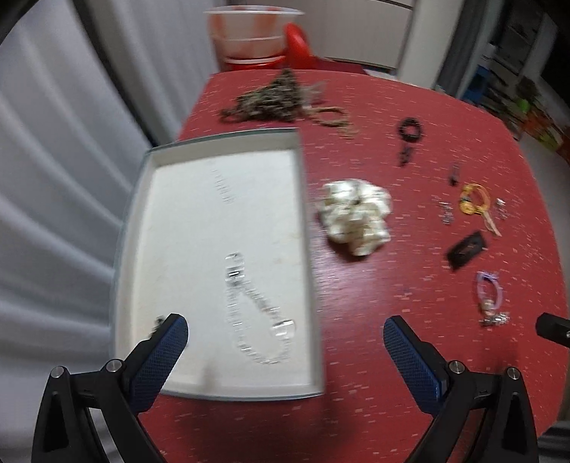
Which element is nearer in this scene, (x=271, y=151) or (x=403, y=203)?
(x=403, y=203)

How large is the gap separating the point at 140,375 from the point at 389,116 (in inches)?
17.63

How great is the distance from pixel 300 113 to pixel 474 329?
39.5cm

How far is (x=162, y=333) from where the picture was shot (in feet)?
0.269

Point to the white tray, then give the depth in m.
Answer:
[130,232], 0.236 m

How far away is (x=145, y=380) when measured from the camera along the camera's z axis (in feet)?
0.199

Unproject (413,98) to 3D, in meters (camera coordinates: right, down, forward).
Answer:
(0.268, -0.284, 0.380)

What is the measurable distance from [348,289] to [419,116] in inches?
14.22

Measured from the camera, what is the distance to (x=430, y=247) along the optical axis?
0.244 metres

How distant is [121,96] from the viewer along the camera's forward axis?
1.349ft

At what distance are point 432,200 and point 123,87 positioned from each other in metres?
0.701

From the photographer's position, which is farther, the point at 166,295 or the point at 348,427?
the point at 166,295

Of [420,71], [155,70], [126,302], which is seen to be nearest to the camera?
[126,302]

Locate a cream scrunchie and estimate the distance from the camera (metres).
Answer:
(356, 217), 0.211 metres

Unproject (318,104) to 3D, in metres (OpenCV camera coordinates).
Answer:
(0.058, -0.219, 0.357)

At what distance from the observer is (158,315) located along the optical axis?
0.218 m

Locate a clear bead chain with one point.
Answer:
[253, 312]

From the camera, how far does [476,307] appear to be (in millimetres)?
209

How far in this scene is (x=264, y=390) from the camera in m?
0.178

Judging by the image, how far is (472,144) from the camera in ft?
1.075
